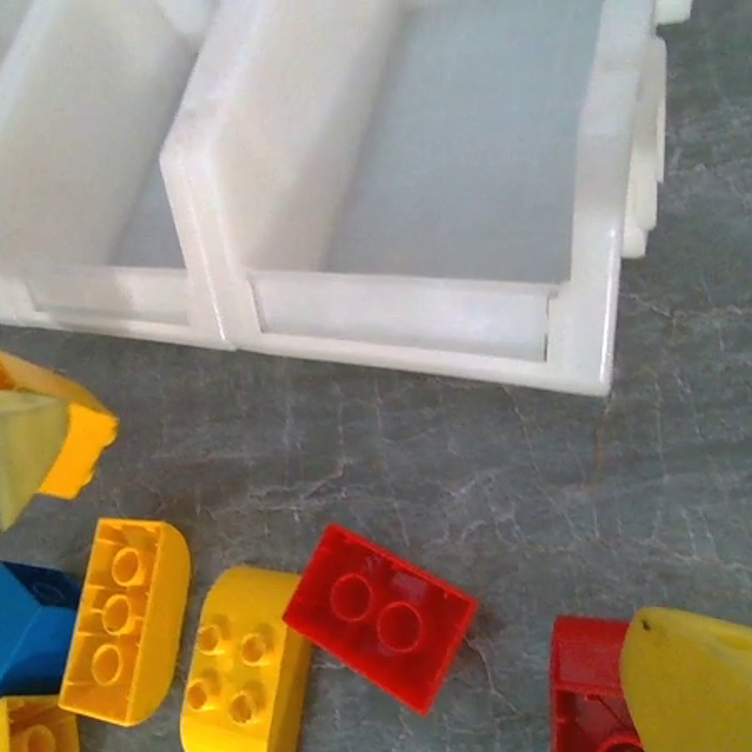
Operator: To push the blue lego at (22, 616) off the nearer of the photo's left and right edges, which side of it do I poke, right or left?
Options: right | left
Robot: right
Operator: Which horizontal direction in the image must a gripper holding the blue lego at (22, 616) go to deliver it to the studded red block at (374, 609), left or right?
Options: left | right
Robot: right
